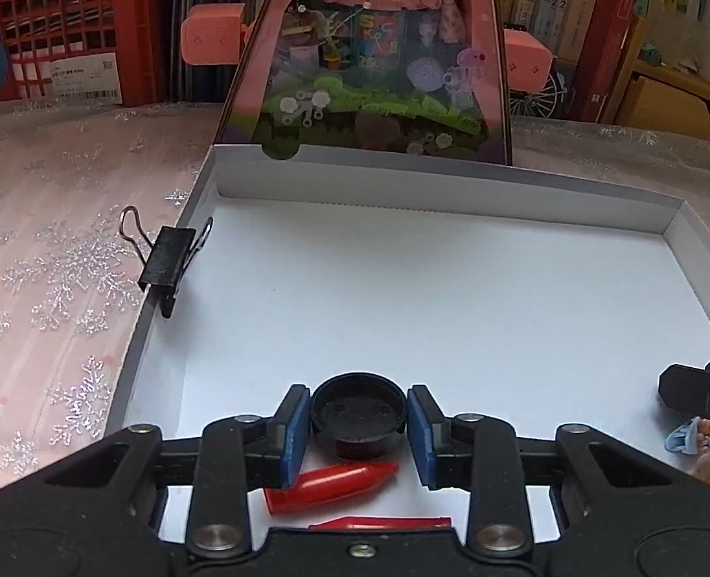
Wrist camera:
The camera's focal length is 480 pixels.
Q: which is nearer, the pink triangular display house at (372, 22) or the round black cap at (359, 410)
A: round black cap
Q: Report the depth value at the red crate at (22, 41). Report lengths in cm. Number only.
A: 26.9
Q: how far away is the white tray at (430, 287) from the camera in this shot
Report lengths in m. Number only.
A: 0.229
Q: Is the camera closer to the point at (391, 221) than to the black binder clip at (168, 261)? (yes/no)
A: no
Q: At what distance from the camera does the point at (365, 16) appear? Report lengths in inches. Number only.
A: 9.1
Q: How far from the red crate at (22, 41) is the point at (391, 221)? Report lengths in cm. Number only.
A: 31.5
